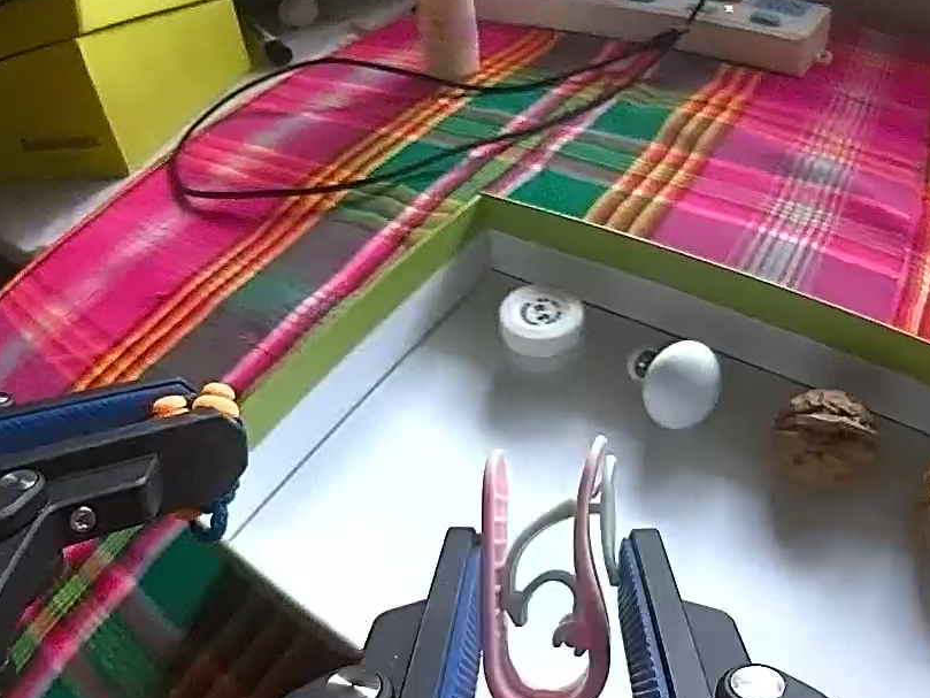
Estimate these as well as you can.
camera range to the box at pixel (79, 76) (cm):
31.5
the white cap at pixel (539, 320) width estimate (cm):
2.6
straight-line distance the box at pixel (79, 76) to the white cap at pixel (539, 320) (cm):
32.0
